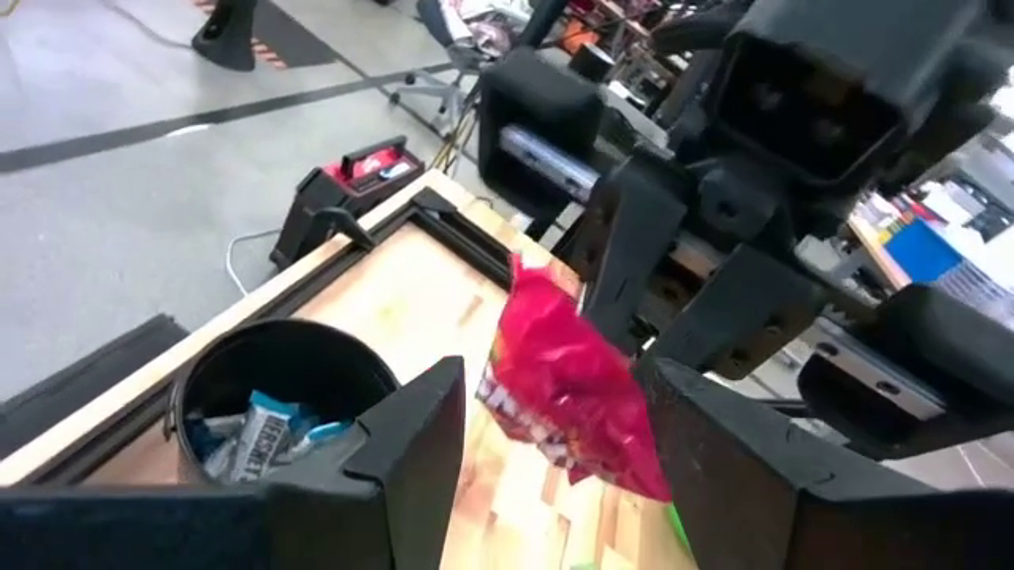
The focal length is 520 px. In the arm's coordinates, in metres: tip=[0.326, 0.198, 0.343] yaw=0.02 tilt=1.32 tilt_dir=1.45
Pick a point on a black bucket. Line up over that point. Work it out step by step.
Black bucket: pixel (293, 358)
Spot straight below the gripper: (547, 392)
Offset right in the picture ≈ -0.058 m
Offset up in the picture ≈ 0.203 m
Picture right, in the arm's axes = (cos(yaw), sin(yaw)) = (cos(0.02), sin(0.02)) = (1.000, 0.020)
Picture up, in the arm's axes = (-sin(yaw), cos(yaw)) = (-0.020, 1.000)
Move = offset right · picture right + offset up · picture up = -0.058 · (1.000, 0.020) + 0.203 · (-0.020, 1.000) = (-0.062, 0.202) m
New position = tip + move = (0.326, 0.198) + (-0.062, 0.202) = (0.264, 0.400) m
Distance to move = √((-0.062)² + 0.202²) = 0.211 m
Lined up to begin with (within 0.02 m)? 0.211 ≥ 0.02, so no
